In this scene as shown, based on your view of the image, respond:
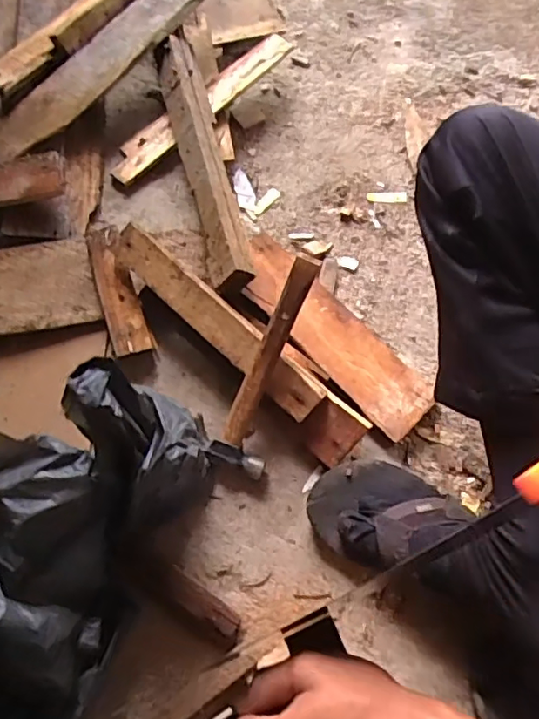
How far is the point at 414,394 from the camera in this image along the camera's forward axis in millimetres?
701

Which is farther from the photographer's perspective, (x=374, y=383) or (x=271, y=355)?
(x=374, y=383)

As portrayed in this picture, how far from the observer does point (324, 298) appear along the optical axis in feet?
2.402

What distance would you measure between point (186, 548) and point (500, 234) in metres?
0.447

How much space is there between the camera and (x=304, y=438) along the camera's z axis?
65.3cm

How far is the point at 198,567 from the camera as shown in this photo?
625 millimetres

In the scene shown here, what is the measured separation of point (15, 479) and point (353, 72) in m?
0.803

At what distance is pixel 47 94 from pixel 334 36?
20.13 inches

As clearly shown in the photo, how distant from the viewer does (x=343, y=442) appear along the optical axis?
2.100ft

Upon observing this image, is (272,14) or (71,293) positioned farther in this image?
(272,14)

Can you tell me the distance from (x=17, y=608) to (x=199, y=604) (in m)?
0.171

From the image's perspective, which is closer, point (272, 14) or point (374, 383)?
point (374, 383)

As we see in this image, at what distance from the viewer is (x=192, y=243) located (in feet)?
2.431

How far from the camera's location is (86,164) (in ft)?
2.532

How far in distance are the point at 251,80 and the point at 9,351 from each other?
0.529 metres

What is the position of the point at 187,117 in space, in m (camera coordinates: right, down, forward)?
(-0.111, -0.327, 0.739)

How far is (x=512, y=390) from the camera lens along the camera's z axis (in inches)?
19.73

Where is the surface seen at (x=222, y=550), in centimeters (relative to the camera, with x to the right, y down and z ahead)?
(-5.1, 20.2, 63.2)

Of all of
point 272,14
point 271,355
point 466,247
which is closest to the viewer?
point 466,247

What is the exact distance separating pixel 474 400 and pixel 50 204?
22.68 inches

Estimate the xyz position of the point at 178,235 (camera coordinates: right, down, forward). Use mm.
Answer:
(-120, -165, 741)

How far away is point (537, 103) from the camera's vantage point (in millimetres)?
920

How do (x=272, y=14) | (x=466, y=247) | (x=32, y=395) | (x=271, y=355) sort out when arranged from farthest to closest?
(x=272, y=14) > (x=32, y=395) > (x=271, y=355) > (x=466, y=247)
